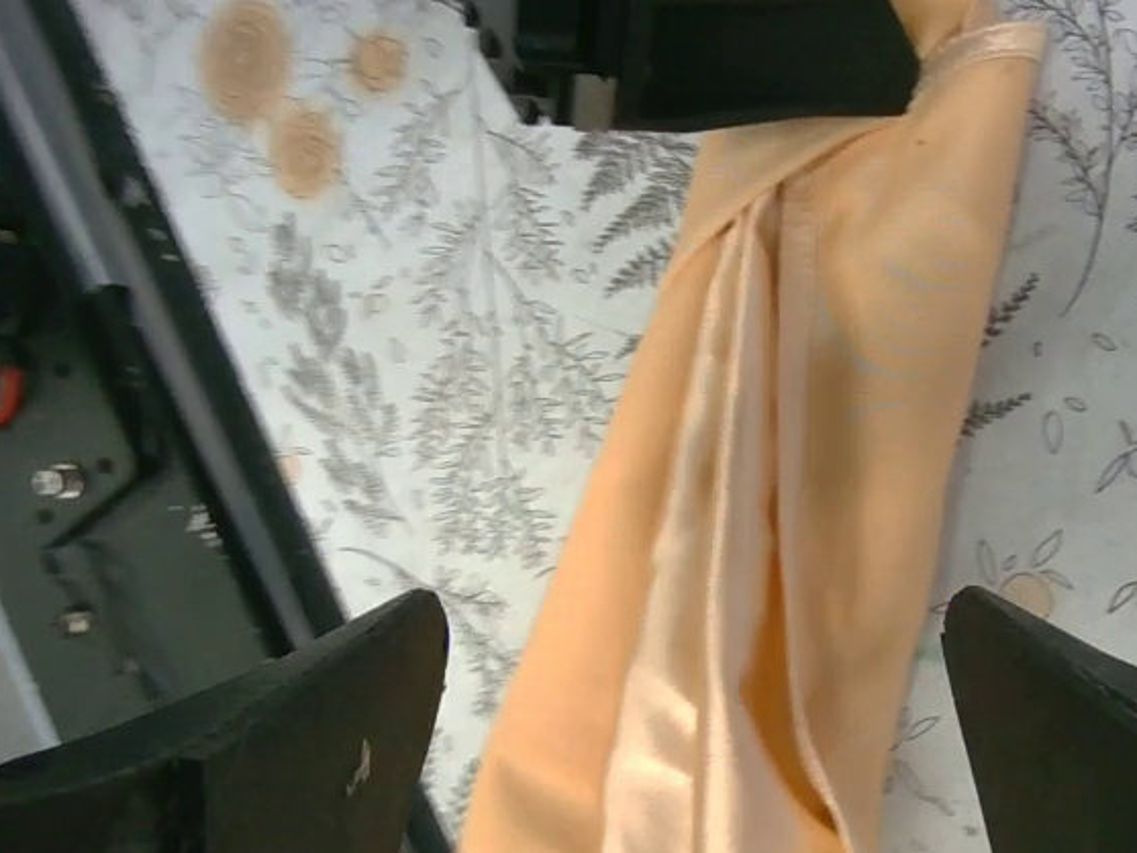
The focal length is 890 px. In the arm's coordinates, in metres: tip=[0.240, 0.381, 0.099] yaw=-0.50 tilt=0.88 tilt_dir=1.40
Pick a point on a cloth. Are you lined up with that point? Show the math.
Cloth: at (668, 851)
Where the gripper would land, going straight down: (806, 558)
Offset right in the picture: about -0.031 m
Offset up in the picture: about -0.073 m
Picture right, in the arm's axes = (cos(yaw), sin(yaw)) = (cos(-0.50), sin(-0.50)) = (0.878, -0.479)
Picture up, in the arm's axes = (-sin(yaw), cos(yaw)) = (0.479, 0.878)
Move = offset right * picture right + offset up * picture up = -0.031 * (0.878, -0.479) + (-0.073) * (0.479, 0.878) = (-0.062, -0.049) m
Goal = tip + move = (0.240, 0.381) + (-0.062, -0.049) = (0.178, 0.332) m
Length of the move = sqrt((-0.062)^2 + (-0.049)^2) = 0.079 m
Lined up (within 0.02 m)? 0.079 >= 0.02, so no
